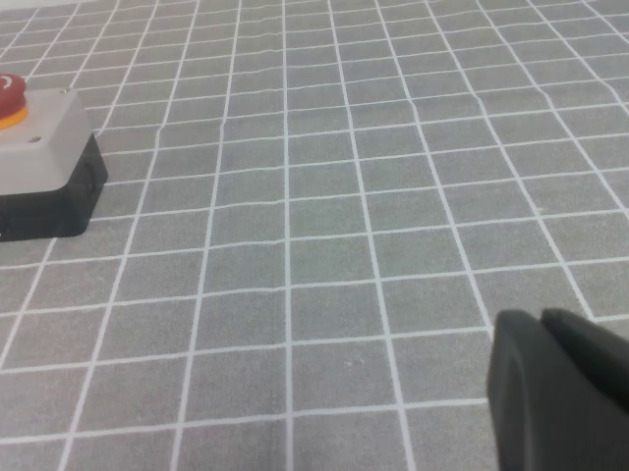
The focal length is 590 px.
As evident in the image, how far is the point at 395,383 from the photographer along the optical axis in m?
0.26

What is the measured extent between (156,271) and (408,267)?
0.14 metres

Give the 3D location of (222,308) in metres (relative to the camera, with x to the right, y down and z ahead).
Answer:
(-0.044, 0.035, 0.308)

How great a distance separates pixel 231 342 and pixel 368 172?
0.511ft

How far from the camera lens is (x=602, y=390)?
8.3 cm

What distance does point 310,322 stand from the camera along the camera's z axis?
29.5 centimetres

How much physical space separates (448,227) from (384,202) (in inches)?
1.69

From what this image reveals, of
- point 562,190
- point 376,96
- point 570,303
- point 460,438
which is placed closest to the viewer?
point 460,438

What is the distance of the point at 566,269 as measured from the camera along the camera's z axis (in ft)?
1.00

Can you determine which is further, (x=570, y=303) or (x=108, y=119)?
(x=108, y=119)

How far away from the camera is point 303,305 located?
11.96 inches

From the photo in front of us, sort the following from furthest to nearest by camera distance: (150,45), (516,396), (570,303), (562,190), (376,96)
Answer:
1. (150,45)
2. (376,96)
3. (562,190)
4. (570,303)
5. (516,396)

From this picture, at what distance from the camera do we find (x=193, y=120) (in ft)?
1.51

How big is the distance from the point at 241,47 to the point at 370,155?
0.734 ft

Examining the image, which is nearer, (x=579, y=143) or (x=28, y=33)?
(x=579, y=143)

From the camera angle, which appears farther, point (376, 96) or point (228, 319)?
point (376, 96)

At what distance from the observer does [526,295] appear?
0.965 ft

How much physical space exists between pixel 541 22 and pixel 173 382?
458mm

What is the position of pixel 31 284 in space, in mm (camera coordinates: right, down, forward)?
(-154, 24, 337)

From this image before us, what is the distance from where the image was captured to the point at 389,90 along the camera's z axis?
465mm

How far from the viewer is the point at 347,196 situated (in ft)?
1.21

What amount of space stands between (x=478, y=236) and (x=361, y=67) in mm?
229

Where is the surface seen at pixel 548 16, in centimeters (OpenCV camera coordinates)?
(22.0, -20.6, 54.3)
